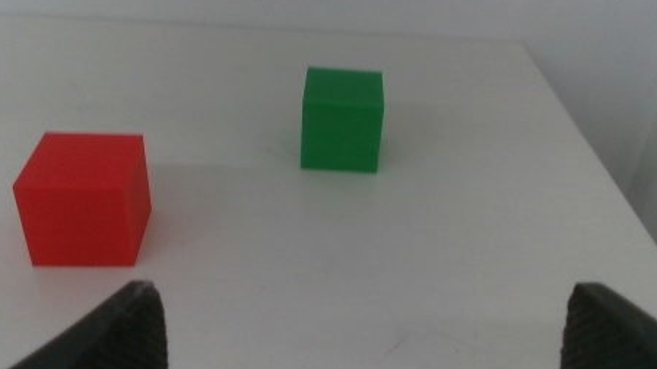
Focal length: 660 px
Going straight to the green cube at [343, 118] from the red cube at [82, 197], does the wrist move toward the image's left or right side?
[A] right [B] left
=> A
If pixel rows were numbered from the bottom of the photo upward, which of the red cube at [82, 197] or the green cube at [343, 118] would sit on a higher-numbered row?
[A] the red cube [B] the green cube
=> B
Would pushing the green cube at [343, 118] to the right, as seen from the camera, move it toward the red cube at [82, 197]?
[A] yes [B] no
=> B
